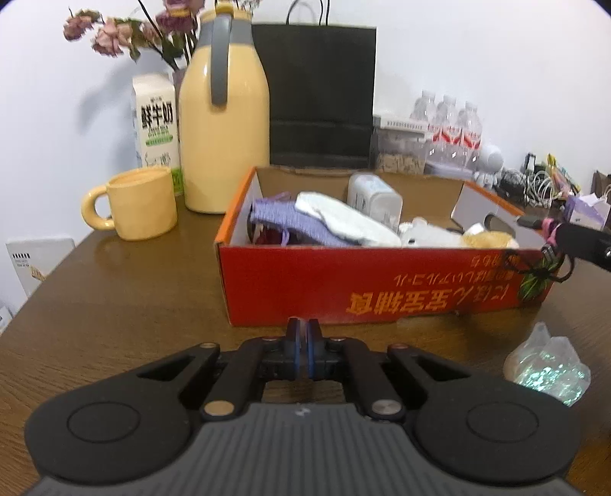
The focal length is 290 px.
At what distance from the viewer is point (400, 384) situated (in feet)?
0.259

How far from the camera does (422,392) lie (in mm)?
64

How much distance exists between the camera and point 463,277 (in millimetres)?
195

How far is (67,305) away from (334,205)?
0.943 feet

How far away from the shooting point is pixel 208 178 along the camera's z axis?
372 mm

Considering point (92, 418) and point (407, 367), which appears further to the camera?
point (407, 367)

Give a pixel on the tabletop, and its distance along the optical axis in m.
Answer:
[134,305], 0.222 m

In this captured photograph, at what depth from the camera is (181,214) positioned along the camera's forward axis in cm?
40.1

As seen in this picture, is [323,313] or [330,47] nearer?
[323,313]

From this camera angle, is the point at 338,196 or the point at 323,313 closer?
the point at 323,313

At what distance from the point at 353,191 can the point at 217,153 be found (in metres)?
0.189

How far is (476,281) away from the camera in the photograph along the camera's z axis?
199 millimetres

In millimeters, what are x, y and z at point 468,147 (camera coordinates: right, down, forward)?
(397, -259, 568)

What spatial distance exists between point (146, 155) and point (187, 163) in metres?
0.116

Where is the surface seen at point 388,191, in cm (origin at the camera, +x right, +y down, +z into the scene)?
(9.7, -7.3, 31.1)

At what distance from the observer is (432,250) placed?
0.179 meters

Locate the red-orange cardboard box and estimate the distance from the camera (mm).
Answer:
(382,274), 186 mm

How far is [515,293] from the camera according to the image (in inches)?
8.40

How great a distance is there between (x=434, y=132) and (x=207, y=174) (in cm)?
49.6
